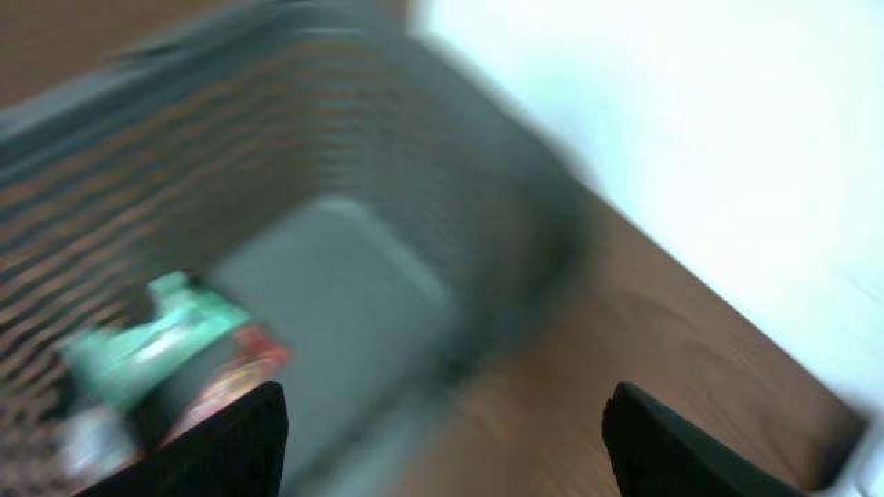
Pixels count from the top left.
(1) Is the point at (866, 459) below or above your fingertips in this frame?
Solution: below
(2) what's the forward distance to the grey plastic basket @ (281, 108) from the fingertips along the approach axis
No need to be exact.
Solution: about 35cm
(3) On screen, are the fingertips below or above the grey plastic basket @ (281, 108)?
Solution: below
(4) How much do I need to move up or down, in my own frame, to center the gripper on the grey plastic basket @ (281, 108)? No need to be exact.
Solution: up by 1cm
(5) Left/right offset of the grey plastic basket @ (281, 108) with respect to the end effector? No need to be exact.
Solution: left by 15cm
